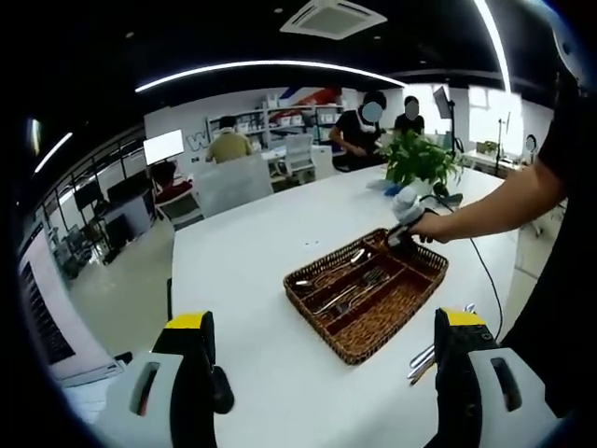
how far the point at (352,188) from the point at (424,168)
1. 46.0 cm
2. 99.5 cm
1
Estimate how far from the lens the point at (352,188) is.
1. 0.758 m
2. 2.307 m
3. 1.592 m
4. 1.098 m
4
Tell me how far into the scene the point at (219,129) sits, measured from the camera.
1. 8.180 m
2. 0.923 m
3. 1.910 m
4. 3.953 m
3
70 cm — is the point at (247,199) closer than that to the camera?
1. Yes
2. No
2
